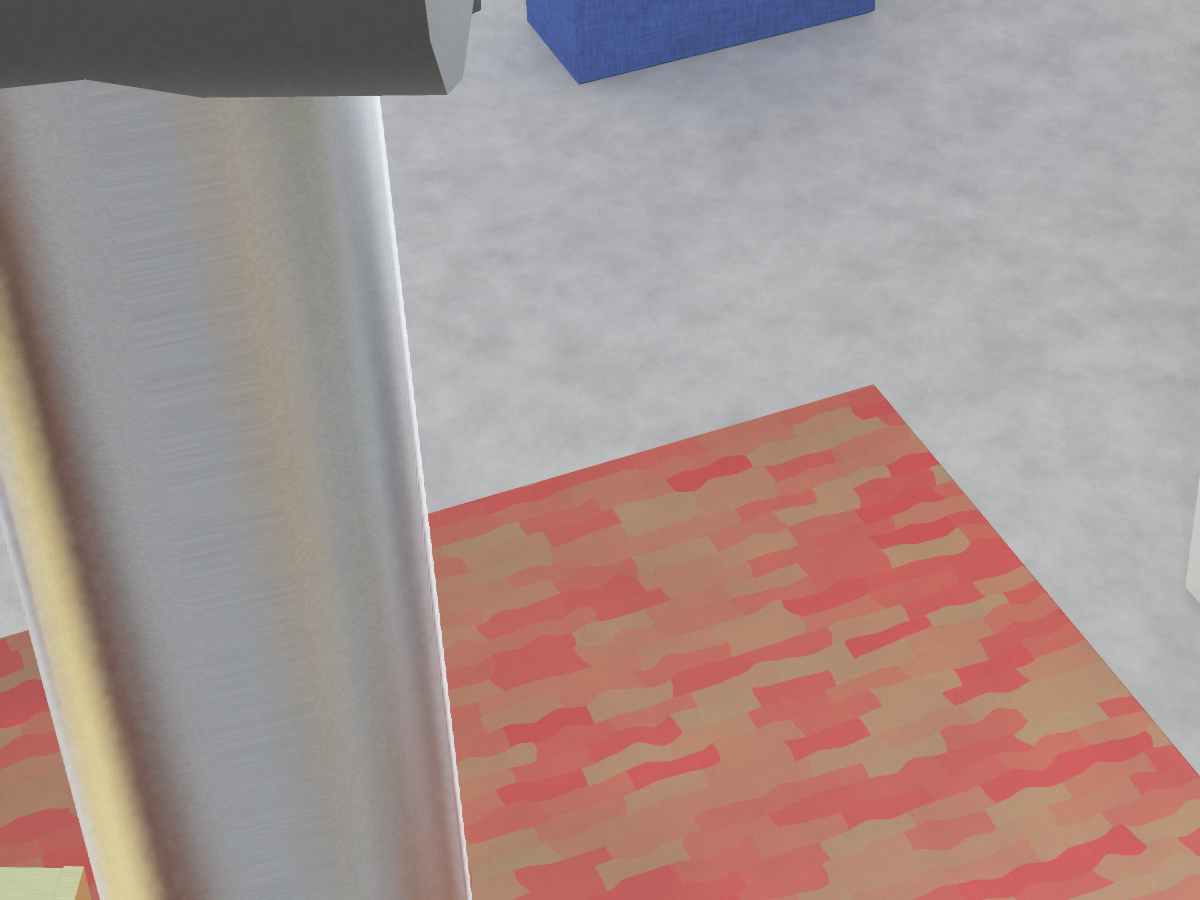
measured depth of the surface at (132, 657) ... 19.8 inches
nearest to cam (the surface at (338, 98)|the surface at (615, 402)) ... the surface at (338, 98)
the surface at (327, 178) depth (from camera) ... 17.6 inches
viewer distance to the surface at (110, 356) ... 17.8 inches
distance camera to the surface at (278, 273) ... 17.7 inches
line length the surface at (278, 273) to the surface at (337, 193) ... 0.7 inches
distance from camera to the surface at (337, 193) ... 17.8 inches
